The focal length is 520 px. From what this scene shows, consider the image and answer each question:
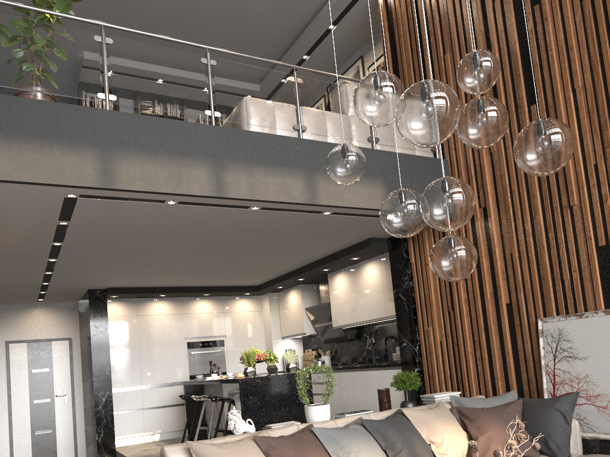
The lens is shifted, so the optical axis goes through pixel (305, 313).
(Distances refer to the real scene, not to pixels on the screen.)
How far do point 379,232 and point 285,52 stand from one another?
12.5 ft

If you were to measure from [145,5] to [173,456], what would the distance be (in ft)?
19.6

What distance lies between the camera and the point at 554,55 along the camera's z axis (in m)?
4.39

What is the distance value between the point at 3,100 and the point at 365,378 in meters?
4.88

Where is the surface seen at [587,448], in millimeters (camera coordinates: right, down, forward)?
(2230, 1074, 4123)

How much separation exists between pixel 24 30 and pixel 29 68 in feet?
0.93

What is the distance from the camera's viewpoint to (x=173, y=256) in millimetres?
6154

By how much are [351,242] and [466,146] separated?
170 cm

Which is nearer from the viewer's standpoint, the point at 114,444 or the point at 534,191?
the point at 534,191

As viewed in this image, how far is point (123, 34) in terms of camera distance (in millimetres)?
7151

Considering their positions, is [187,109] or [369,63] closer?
[187,109]

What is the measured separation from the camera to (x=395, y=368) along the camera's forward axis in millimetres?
6259

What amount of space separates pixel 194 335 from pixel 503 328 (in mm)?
5382

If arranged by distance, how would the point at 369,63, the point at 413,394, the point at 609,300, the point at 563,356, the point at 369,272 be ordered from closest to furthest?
1. the point at 609,300
2. the point at 563,356
3. the point at 413,394
4. the point at 369,272
5. the point at 369,63

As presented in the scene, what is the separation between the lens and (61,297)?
8.30m

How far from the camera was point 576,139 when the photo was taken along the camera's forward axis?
168 inches

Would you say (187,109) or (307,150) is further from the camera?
(307,150)

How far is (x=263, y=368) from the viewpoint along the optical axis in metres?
9.34

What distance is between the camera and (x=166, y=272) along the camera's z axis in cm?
708

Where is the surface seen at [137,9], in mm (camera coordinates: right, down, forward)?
(-2143, -3897, 6687)

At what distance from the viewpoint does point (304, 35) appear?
7272 millimetres

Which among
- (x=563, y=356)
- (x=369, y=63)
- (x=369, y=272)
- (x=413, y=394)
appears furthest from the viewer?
(x=369, y=63)

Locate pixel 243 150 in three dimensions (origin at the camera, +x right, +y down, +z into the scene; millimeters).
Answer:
(-513, -1353, 4339)
